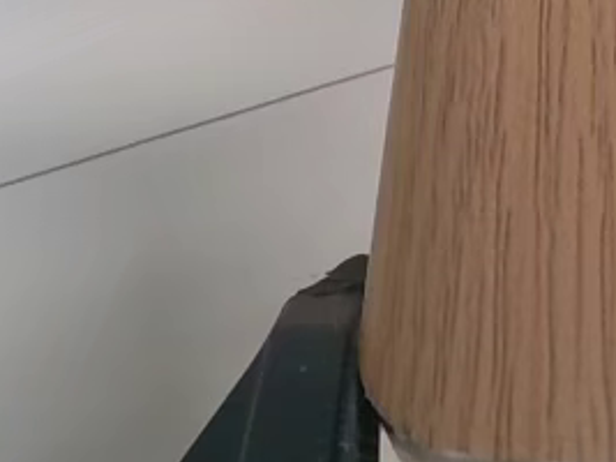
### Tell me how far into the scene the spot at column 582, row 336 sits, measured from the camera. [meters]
Approx. 0.065 m

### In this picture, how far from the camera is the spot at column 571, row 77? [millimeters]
Approx. 75 mm

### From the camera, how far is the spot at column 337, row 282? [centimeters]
Approx. 9.6 cm

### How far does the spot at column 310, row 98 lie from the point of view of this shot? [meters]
Approx. 0.413 m

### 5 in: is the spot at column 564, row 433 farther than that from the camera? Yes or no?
No

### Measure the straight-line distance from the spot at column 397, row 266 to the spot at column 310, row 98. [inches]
Approx. 13.5 in

